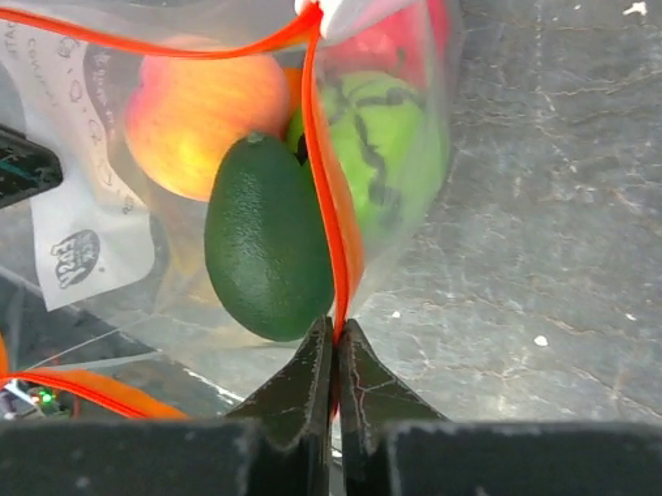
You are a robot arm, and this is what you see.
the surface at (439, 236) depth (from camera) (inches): 13.4
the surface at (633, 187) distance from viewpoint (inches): 11.7
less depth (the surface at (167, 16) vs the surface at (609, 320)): surface at (609, 320)
